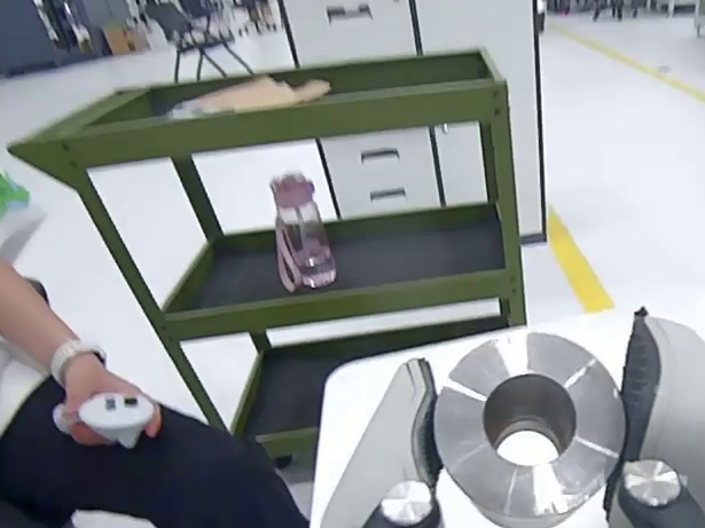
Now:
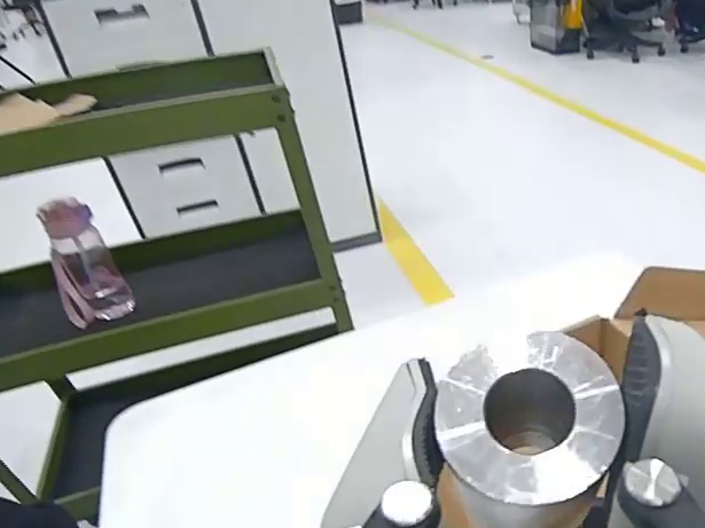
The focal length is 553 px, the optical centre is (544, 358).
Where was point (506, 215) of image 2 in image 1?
[671, 227]
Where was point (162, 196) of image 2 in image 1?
[360, 181]
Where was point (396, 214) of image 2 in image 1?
[562, 218]
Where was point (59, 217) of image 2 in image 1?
[287, 189]
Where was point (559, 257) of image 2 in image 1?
out of view
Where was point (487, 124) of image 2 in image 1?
[659, 135]
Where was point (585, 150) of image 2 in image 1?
out of view
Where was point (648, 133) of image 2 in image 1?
out of view
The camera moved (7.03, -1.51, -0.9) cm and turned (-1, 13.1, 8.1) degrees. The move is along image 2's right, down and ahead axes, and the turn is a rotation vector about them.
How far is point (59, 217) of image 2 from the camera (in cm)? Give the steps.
Same point in image 1: (287, 189)
Lens distortion: too large to triangulate
Estimated depth: about 89.6 cm
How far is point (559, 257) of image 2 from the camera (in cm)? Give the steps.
Same point in image 1: out of view, so can't triangulate
Estimated depth: about 184.8 cm
